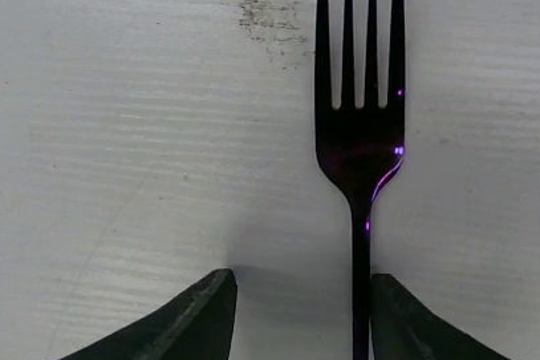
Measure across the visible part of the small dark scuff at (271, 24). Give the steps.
Real size: about 1.9 cm
Edges: (239, 5), (304, 43)
Size in pixels = sqrt((304 - 239)^2 + (43 - 5)^2) = 75 px
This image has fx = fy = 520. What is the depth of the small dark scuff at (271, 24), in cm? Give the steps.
Depth = focal length * real size / size in pixels = 520 * 1.9 / 75 = 13.2 cm
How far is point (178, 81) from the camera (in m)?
0.13
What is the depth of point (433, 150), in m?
0.14
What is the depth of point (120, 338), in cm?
9.4
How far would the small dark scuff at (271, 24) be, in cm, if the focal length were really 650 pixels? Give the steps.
Depth = focal length * real size / size in pixels = 650 * 1.9 / 75 = 16.5 cm
